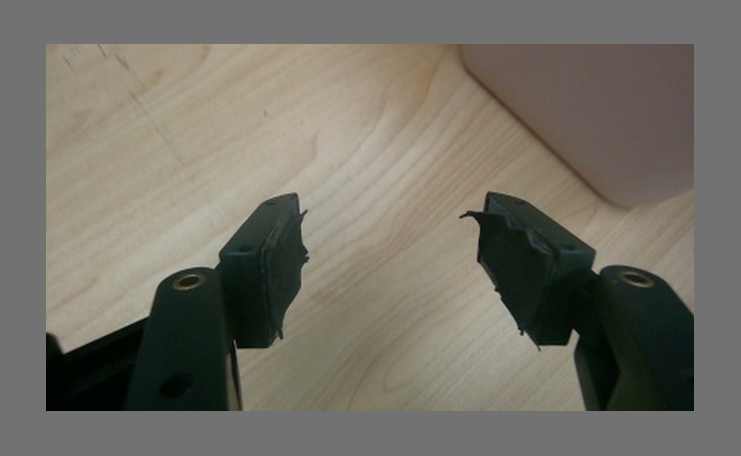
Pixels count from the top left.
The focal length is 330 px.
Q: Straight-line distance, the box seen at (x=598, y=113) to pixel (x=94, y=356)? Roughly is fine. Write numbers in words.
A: Two hundred three millimetres.
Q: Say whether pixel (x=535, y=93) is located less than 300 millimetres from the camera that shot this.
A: Yep.
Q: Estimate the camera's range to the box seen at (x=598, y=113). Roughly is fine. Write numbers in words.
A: One hundred fifty-seven millimetres.
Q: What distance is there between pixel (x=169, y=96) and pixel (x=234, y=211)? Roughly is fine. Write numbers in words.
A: Eighty-seven millimetres.
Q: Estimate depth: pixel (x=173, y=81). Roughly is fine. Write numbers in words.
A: Two hundred one millimetres.
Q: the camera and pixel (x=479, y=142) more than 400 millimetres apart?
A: Nope.
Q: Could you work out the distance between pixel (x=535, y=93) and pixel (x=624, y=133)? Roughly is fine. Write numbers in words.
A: Forty-eight millimetres.
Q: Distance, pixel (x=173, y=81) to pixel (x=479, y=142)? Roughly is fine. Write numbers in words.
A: One hundred eighty-nine millimetres.
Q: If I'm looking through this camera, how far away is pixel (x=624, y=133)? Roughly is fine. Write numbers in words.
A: One hundred fifty-three millimetres.
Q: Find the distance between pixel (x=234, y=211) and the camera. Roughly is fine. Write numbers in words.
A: One hundred seventy-seven millimetres.
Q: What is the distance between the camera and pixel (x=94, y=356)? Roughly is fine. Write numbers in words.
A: Sixty-three millimetres.
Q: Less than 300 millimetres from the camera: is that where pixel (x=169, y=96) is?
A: Yep.
